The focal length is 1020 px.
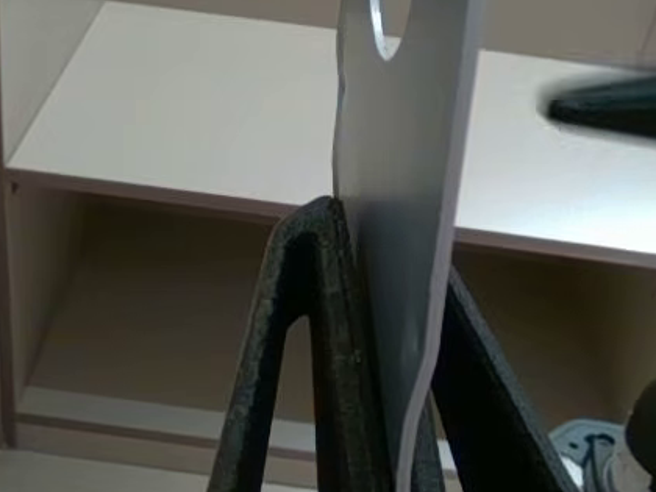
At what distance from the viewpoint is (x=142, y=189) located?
1.023 m

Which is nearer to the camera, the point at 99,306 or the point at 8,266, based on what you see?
the point at 8,266

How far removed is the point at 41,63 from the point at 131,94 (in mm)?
119

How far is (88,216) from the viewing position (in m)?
1.433

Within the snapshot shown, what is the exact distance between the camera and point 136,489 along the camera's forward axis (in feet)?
4.097

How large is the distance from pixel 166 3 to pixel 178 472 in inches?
24.11

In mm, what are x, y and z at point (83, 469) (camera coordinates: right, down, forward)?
(-307, 279, 1251)

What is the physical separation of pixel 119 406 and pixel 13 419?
0.422ft

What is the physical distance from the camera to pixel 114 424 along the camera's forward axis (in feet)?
4.035

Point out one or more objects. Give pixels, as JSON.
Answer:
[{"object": "sign", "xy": [419, 152]}]

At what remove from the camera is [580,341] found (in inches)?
59.63

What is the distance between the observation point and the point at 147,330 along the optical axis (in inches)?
53.42

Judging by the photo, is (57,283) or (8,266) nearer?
(8,266)

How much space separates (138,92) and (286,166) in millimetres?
199

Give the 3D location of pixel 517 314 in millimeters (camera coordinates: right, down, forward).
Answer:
(276, 103, 1536)

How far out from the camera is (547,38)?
1357 millimetres

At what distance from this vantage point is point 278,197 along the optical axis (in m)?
1.052
